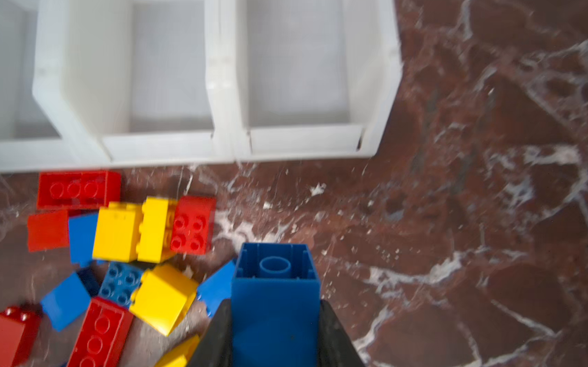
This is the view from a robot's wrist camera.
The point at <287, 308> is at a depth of 3.2 in.
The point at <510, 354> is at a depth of 9.0 in.
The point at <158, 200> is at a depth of 7.4 in.
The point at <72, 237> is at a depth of 7.8 in.
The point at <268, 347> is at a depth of 3.2 in.
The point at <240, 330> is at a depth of 3.1 in.
